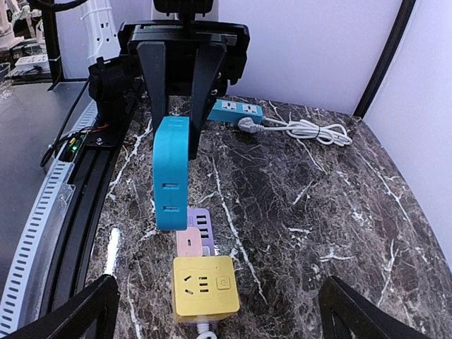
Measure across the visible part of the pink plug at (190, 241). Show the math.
True size ~ 2.7 cm
Edges: (176, 242), (201, 241)
Size in the image = sqrt((201 - 176)**2 + (242 - 241)**2) = 25 px
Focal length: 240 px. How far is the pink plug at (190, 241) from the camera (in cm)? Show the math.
Distance = focal length * true size / size in the image = 240 * 2.7 / 25 = 25.9 cm
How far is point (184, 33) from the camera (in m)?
0.153
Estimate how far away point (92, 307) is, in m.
0.070
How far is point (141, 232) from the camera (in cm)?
33.3
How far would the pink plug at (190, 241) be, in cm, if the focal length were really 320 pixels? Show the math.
Distance = focal length * true size / size in the image = 320 * 2.7 / 25 = 34.6 cm
